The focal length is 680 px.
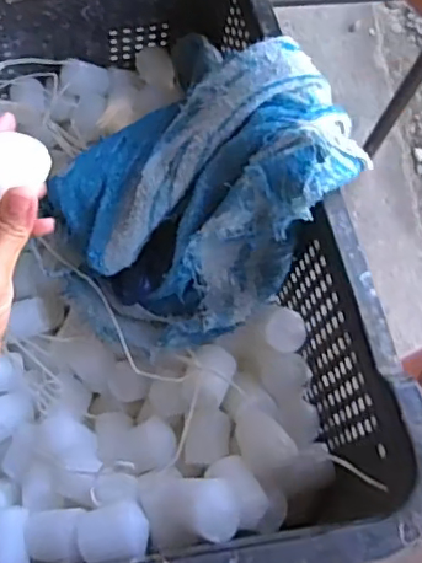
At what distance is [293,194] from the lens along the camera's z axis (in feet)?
1.636

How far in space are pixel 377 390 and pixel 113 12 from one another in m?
0.434

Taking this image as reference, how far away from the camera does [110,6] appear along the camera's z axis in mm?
643

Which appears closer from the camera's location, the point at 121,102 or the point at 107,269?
the point at 107,269

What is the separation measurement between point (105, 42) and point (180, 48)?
82 millimetres

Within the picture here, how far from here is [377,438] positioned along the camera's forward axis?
1.601 feet

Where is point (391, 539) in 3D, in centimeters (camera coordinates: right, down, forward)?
(9.7, 13.9, 42.7)

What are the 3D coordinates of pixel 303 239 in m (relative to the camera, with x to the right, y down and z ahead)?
(0.070, -0.036, 0.544)

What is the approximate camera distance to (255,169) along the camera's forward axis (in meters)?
0.509

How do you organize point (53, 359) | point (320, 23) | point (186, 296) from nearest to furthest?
1. point (186, 296)
2. point (53, 359)
3. point (320, 23)

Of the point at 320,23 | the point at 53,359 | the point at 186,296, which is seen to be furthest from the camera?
the point at 320,23

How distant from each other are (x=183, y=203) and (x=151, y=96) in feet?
0.606

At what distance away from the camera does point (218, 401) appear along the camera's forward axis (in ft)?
1.886

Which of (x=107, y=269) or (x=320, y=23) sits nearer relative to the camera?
(x=107, y=269)

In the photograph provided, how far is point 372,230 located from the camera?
116.3 centimetres

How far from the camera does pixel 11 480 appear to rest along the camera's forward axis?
0.614m

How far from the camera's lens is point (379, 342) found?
47.9 cm

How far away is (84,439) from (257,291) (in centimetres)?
19.4

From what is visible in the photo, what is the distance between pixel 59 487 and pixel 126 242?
0.677 feet

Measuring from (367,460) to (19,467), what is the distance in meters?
0.295

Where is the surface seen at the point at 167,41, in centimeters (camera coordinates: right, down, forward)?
(-4.7, -26.8, 72.6)

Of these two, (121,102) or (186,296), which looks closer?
(186,296)

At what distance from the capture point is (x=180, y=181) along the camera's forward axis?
55.6 cm
